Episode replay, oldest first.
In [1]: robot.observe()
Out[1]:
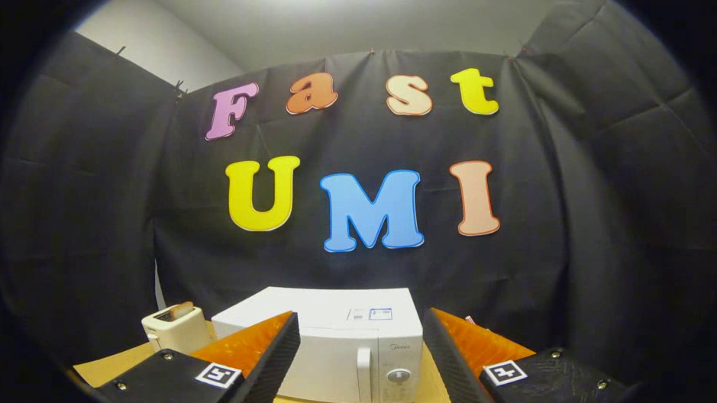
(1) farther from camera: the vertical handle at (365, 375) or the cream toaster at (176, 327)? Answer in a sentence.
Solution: Measured from the camera, the farther of the vertical handle at (365, 375) and the cream toaster at (176, 327) is the cream toaster.
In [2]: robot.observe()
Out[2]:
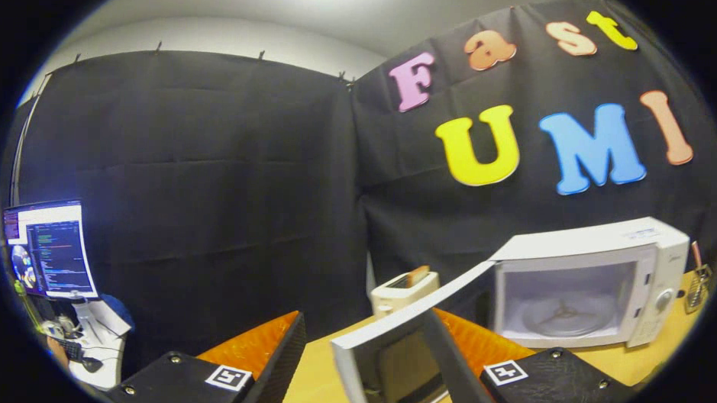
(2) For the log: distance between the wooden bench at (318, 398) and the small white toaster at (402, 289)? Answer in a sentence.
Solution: From the wooden bench at (318, 398) to the small white toaster at (402, 289) it is 35.6 cm.
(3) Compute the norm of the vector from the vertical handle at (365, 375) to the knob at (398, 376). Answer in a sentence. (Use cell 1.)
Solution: The 3D distance between the vertical handle at (365, 375) and the knob at (398, 376) comes to 6.0 cm.
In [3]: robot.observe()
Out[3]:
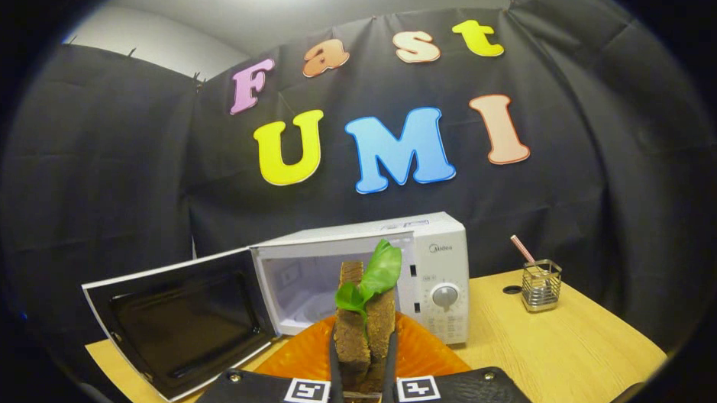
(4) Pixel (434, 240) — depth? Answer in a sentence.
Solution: The photo places pixel (434, 240) at a depth of 33.2 cm.
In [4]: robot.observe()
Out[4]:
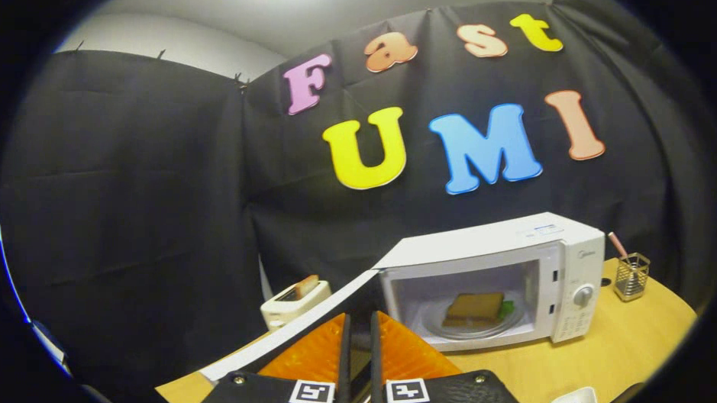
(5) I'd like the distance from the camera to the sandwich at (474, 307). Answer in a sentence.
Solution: The z-distance from the camera to the sandwich at (474, 307) is 43.2 cm.
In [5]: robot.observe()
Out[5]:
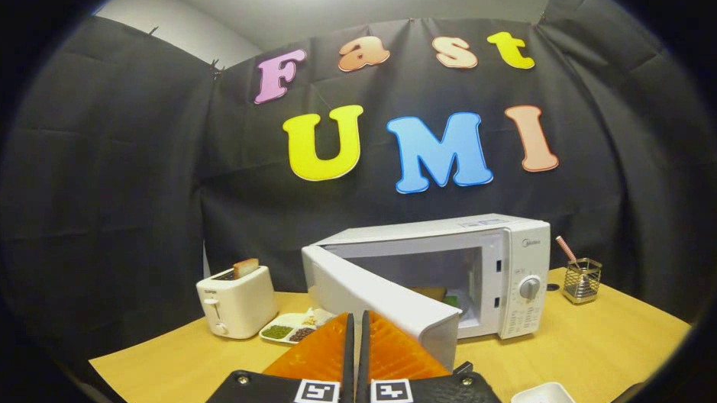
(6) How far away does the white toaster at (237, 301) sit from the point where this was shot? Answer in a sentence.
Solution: The camera depth at the white toaster at (237, 301) is 45.9 cm.
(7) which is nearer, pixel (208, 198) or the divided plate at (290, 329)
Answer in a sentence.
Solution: Depth-wise, of pixel (208, 198) and the divided plate at (290, 329), the nearer is the divided plate at (290, 329).
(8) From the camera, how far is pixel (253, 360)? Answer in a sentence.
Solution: In camera coordinates, pixel (253, 360) has a depth of 34.7 cm.
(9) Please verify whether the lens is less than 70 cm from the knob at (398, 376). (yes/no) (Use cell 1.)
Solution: yes
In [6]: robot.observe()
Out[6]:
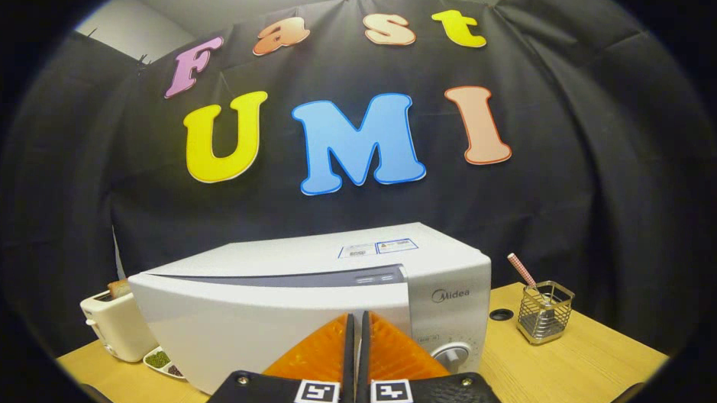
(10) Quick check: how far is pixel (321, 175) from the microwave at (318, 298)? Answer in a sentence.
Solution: The distance separating pixel (321, 175) and the microwave at (318, 298) is roughly 50.6 cm.
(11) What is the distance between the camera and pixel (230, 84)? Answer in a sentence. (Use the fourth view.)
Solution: Relative to the camera, pixel (230, 84) sits at a depth of 109.5 cm.
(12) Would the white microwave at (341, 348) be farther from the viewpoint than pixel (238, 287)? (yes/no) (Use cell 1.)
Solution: no
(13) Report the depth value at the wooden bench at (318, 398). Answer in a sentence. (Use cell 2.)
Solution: The depth of the wooden bench at (318, 398) is 31.3 cm.
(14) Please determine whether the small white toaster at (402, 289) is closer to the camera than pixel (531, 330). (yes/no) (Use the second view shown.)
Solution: no
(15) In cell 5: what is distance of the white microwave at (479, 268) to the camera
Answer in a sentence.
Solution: The estimated depth of the white microwave at (479, 268) from the camera is 37.7 cm.
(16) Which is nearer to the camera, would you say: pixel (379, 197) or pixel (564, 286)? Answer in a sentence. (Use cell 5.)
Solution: Of pixel (379, 197) and pixel (564, 286), nearest the camera position is pixel (564, 286).
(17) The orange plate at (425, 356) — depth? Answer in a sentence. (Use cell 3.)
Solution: Judging by eye, the orange plate at (425, 356) is 8.2 cm from the camera.
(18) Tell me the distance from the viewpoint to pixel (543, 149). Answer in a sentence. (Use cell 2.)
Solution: The distance between the lens and pixel (543, 149) is 62.1 cm.
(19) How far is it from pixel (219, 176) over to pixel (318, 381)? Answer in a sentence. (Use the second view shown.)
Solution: Measured point to point, pixel (219, 176) and pixel (318, 381) are 81.3 cm apart.
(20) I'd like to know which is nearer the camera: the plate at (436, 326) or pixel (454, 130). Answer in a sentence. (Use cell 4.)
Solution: Comparing the plate at (436, 326) with pixel (454, 130), the nearer to the camera is the plate at (436, 326).
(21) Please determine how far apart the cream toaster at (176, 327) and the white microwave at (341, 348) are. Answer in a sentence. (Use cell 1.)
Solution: distance from the cream toaster at (176, 327) to the white microwave at (341, 348) is roughly 47.9 cm
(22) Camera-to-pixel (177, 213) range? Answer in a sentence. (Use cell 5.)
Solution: Along the camera's viewing axis, pixel (177, 213) is 83.2 cm out.
